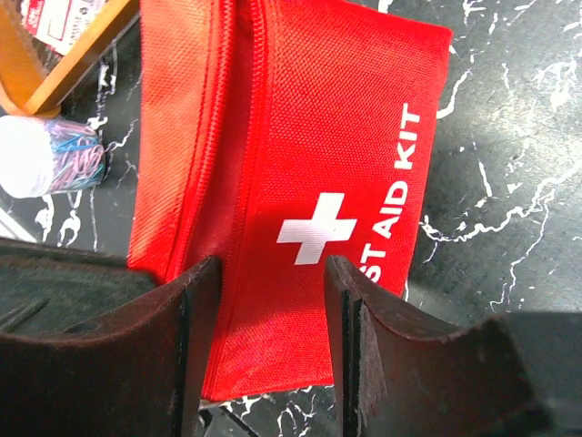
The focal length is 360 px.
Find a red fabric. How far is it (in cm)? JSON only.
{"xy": [285, 108], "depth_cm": 11.8}
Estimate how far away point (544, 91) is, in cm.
15.7
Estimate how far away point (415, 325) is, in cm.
7.4
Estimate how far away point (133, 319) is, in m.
0.081
